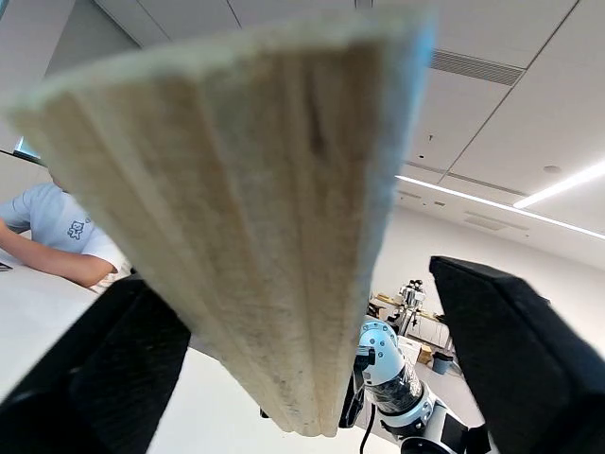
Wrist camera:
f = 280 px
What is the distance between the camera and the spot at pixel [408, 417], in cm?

38.6 cm or so.

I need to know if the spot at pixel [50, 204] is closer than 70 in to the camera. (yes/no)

Yes.

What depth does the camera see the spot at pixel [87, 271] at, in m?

The camera is 0.884 m from the spot at pixel [87, 271].

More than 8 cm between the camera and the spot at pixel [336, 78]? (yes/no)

No.

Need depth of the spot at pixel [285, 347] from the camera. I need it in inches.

I'd estimate 3.2 in.

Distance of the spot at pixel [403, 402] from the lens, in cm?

Somewhere near 37.9 cm.

